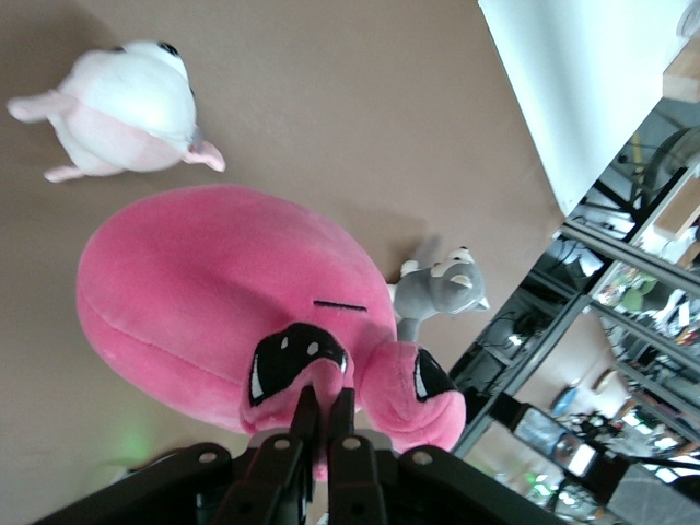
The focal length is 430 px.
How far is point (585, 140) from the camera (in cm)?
107.6
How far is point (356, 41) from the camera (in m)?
0.583
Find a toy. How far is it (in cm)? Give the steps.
Position in the image: (209, 296)
Endpoints: (81, 259), (436, 372)
Size in pixels = √((436 - 81)² + (372 - 259)²) = 373 px
Real size ≈ 18.1 cm
Distance from the camera = focal length · real size / size in pixels = 430 · 18.1 / 373 = 20.9 cm
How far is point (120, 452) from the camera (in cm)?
68.8
